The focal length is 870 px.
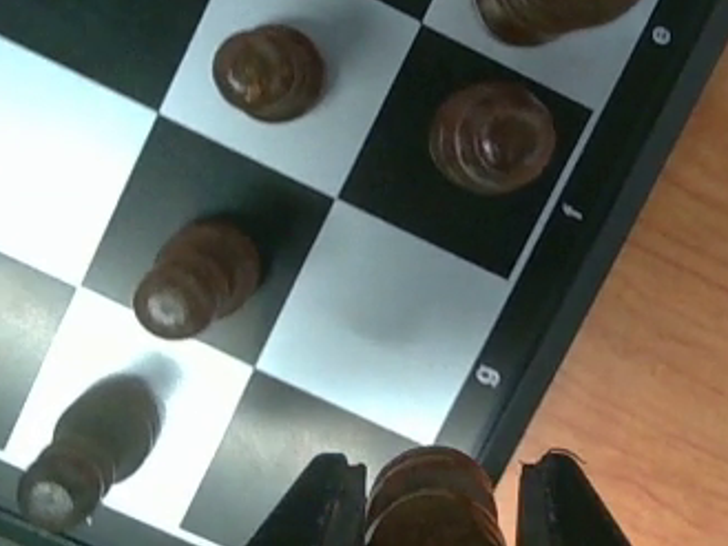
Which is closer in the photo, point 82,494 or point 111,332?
point 82,494

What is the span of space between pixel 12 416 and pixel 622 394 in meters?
0.109

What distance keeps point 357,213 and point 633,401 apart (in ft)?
0.220

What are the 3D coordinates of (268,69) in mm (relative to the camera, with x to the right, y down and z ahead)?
(-12, -27, 113)

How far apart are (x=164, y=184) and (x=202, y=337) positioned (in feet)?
0.086

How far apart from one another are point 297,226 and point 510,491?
68mm

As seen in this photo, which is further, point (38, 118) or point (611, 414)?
point (611, 414)

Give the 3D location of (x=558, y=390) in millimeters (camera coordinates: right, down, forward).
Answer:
(37, 22, 166)

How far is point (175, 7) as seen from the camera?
0.450 ft

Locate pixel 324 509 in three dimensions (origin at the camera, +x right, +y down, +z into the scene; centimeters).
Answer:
(-0.3, 1.9, 7.3)

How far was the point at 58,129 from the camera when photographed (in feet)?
0.466

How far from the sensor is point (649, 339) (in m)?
0.163

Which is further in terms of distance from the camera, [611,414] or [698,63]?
[611,414]

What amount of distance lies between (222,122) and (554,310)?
0.063 metres

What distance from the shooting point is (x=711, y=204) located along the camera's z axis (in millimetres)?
158

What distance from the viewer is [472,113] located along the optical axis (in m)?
0.104

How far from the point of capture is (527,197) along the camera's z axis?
0.465 ft

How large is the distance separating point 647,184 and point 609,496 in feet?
0.213

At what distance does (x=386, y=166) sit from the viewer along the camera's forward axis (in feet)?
0.464

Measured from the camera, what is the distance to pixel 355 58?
0.138 m

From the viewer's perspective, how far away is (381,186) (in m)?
0.142
